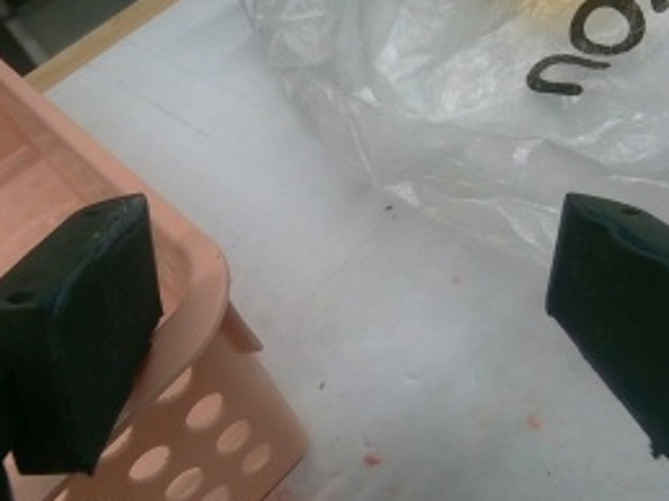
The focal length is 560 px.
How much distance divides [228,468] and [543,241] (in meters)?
0.122

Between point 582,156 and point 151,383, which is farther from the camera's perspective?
point 582,156

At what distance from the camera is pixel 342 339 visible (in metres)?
0.184

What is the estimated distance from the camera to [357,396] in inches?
6.68

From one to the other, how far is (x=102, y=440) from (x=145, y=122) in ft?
0.851

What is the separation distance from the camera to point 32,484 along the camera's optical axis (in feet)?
0.263

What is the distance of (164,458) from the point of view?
11.6 centimetres

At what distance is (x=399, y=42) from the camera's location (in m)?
0.286

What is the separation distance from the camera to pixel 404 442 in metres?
0.157

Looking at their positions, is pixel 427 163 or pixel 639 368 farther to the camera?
pixel 427 163

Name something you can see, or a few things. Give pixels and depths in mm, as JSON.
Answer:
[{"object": "bag", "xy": [605, 99], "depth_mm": 220}]

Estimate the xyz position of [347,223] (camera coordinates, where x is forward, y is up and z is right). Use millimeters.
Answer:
(217, 10, 5)

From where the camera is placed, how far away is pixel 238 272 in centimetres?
21.6

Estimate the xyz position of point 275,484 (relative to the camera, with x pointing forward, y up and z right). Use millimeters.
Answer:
(156, -66, -17)

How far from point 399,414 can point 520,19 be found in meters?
0.202

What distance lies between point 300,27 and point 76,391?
0.882ft

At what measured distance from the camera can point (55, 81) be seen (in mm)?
415

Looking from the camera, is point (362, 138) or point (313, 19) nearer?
point (362, 138)
